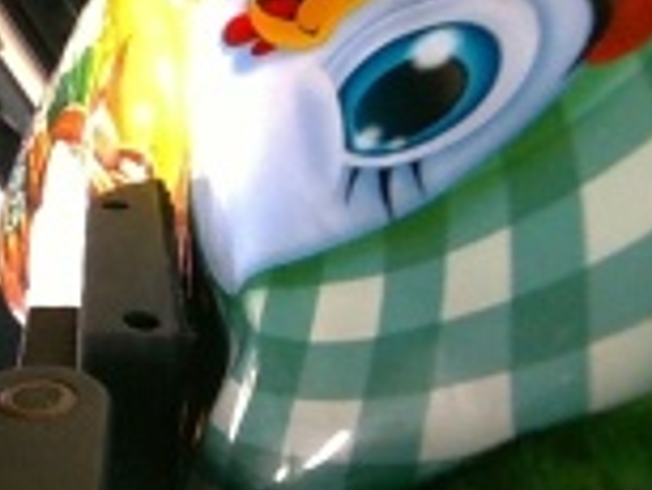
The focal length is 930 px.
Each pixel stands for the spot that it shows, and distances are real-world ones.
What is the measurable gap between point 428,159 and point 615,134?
1.3 centimetres

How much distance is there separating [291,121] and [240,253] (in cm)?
1.2

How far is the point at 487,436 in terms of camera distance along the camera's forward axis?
0.07 meters

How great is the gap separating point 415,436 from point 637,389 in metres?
0.02

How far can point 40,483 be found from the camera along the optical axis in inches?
2.53

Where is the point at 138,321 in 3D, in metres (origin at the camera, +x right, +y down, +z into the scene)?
(-0.018, 0.008, 0.089)

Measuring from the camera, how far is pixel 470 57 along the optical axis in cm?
7.6

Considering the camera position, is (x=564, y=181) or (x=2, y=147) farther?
(x=2, y=147)

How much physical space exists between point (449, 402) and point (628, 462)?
13mm

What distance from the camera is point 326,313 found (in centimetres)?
7.5

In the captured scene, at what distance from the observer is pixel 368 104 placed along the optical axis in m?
0.08

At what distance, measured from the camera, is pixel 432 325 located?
7.3 cm

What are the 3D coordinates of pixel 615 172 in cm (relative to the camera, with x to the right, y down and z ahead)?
(2.0, -0.5, 7.1)

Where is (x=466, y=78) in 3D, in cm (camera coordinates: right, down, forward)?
(1.0, -1.3, 7.5)

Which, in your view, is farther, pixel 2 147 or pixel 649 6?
pixel 2 147

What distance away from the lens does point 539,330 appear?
0.235ft

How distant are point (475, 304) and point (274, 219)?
17 mm

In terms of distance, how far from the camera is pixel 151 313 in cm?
8.9

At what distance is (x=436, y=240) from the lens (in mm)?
74
